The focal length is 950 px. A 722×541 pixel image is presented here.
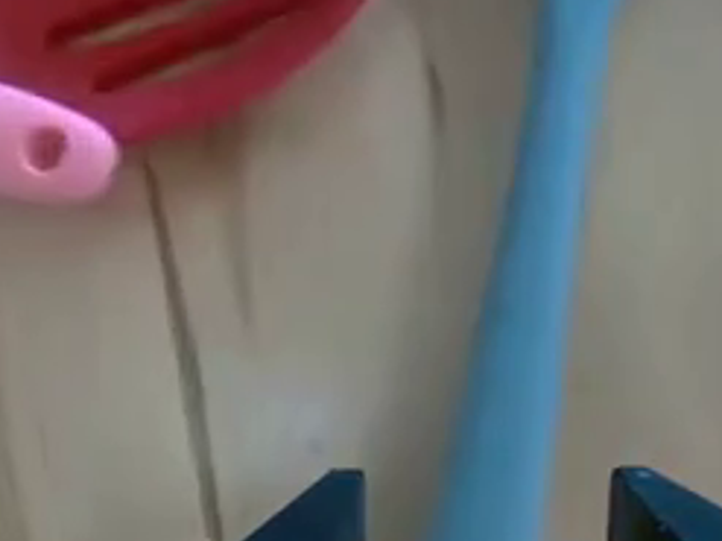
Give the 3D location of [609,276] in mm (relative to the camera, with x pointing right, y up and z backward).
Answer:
(45, -1, -171)

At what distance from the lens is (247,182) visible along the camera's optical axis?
0.18 metres

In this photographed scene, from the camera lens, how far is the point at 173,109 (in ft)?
0.54

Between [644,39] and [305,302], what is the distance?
7.9 centimetres

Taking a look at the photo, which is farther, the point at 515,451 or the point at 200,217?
the point at 200,217

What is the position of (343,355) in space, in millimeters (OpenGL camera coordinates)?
(-3, -15, -172)

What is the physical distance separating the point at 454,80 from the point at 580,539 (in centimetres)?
8.6

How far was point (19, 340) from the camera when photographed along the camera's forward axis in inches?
6.97

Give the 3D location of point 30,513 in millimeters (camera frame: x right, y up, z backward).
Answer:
(-59, -44, -171)

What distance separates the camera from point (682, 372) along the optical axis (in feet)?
0.55

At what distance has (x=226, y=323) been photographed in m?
0.17

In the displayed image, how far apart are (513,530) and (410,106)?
79 mm

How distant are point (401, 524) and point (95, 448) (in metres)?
0.06

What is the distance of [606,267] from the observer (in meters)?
0.17

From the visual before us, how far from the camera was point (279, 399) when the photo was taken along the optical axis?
17.2 cm

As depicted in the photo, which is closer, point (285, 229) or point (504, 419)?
point (504, 419)

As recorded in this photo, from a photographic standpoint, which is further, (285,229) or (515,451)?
(285,229)

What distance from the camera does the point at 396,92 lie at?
18.0 cm

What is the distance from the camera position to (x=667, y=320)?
0.17 m
